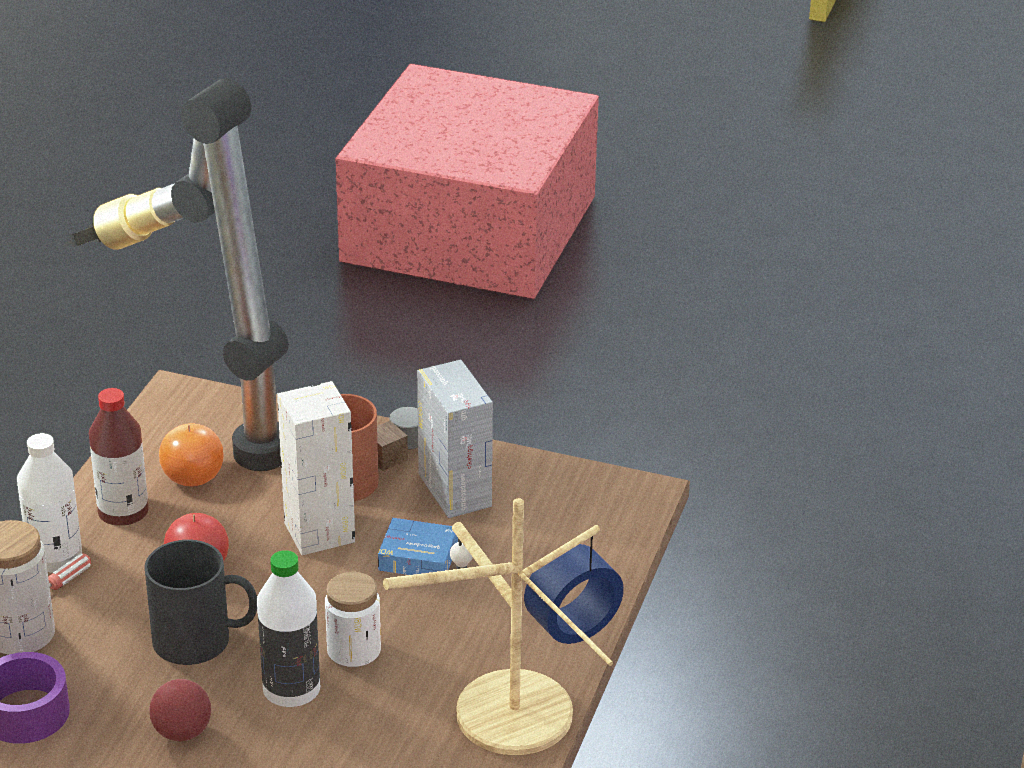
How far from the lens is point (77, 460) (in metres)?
4.03

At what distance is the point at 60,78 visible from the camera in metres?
5.17

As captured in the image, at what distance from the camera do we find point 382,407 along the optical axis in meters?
4.17

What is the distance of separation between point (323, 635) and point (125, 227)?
57.9cm

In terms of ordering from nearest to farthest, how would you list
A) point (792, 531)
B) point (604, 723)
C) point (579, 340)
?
point (604, 723)
point (792, 531)
point (579, 340)

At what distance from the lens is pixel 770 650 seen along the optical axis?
3.66 meters

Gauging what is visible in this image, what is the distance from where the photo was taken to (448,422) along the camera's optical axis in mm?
2790

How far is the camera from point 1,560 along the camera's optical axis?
2576mm

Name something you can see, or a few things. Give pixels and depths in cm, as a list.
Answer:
- jar [352, 619]: 260.4 cm

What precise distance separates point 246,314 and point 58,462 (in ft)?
0.96

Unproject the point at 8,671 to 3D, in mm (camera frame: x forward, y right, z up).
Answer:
(2591, -563, -321)

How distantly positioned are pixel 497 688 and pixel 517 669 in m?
0.07

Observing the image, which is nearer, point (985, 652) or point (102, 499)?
point (102, 499)

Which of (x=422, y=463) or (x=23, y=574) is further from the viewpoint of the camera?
(x=422, y=463)

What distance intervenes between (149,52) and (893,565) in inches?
90.81

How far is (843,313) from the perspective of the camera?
4440 mm

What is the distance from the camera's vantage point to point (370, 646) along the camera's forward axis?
2.64 metres

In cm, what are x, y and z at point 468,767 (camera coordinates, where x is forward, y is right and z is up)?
(252.5, -4.7, -41.8)
